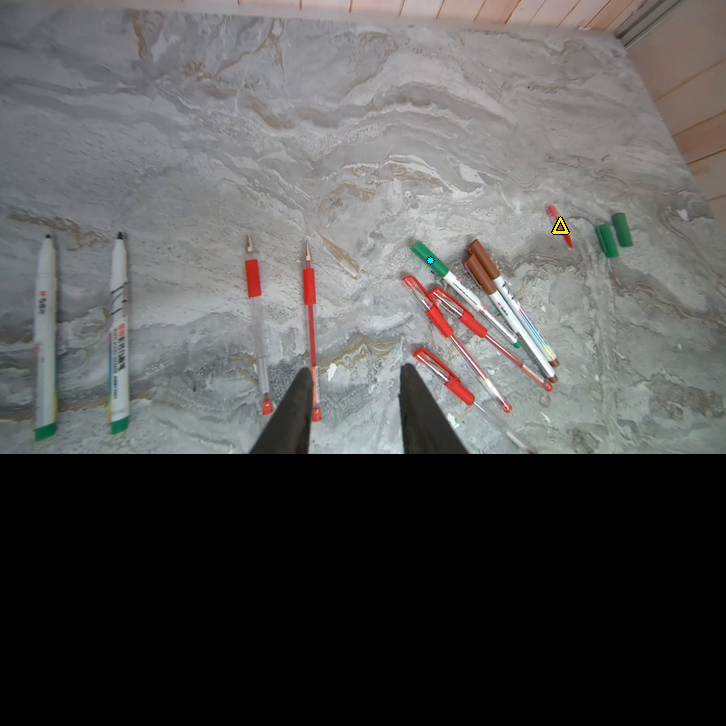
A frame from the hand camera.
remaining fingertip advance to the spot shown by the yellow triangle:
0.223 m
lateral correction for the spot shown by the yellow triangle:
Right by 0.259 m
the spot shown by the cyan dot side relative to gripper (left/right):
Right
